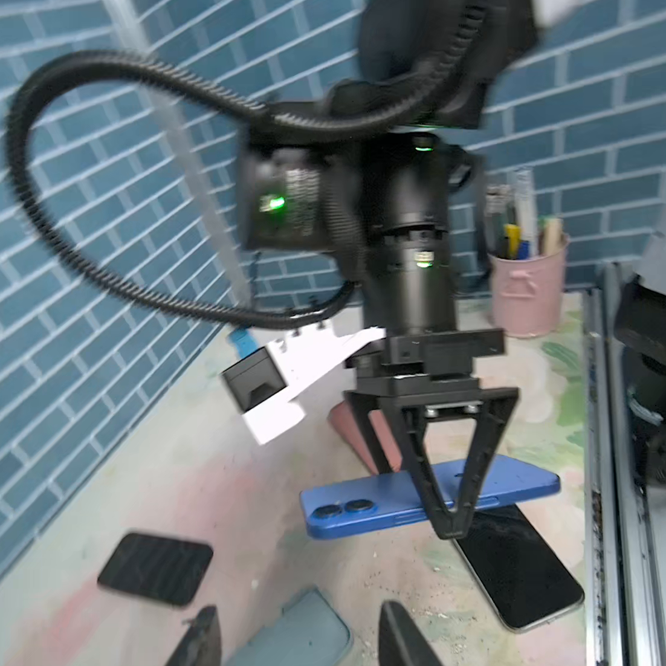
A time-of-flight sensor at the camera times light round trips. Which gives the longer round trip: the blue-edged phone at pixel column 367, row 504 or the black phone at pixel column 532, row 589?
the black phone
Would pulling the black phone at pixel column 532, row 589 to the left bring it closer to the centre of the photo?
yes
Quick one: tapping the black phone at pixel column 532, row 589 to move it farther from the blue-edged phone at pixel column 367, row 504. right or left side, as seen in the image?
left
